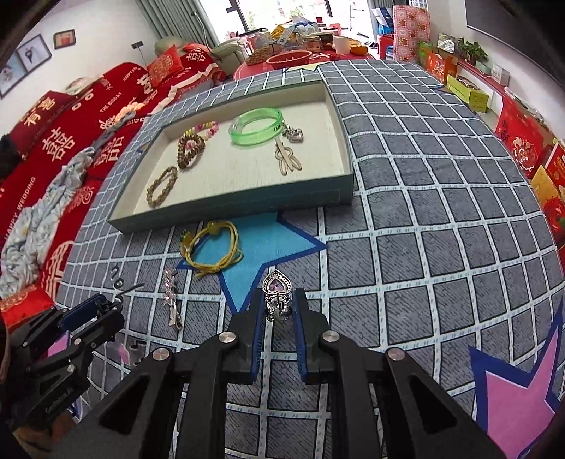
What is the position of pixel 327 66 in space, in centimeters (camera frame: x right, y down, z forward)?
(11.2, -38.6, 35.6)

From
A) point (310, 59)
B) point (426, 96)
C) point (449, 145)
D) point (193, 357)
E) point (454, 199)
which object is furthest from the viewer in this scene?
point (310, 59)

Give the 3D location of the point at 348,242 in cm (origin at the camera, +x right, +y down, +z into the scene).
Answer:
(5.4, 0.0, 15.8)

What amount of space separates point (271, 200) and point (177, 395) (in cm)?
15.0

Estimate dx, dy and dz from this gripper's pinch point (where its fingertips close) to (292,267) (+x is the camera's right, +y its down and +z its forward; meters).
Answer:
(0.011, -0.017, 0.033)

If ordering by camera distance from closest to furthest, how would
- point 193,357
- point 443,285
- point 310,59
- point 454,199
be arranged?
point 193,357
point 443,285
point 454,199
point 310,59

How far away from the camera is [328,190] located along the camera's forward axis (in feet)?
0.527

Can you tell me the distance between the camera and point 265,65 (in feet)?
2.704

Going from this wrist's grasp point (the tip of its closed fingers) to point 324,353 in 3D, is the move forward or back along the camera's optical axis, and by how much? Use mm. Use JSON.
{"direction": "back", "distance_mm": 59}

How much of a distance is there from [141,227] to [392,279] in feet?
0.873

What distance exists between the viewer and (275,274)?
13.6 cm

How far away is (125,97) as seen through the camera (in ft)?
4.107

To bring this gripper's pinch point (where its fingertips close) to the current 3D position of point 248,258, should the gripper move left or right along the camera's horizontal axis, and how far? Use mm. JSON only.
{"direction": "left", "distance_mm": 24}

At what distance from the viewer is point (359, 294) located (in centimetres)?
13.8

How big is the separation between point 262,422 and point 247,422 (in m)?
0.012

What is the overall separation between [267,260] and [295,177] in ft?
0.287

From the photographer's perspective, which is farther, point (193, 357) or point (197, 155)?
point (197, 155)

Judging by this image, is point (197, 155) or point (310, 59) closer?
point (197, 155)

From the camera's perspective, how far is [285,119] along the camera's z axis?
0.261 meters

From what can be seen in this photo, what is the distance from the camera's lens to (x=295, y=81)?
34.0cm

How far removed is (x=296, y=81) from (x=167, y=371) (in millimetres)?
455

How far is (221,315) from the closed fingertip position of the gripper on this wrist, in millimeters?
56

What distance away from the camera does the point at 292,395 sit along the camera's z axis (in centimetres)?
11.7

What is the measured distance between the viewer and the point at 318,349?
0.235ft

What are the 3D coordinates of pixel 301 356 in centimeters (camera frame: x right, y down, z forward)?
(0.9, 4.2, 7.1)

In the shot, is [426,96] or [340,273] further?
[426,96]

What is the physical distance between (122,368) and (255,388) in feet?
0.495
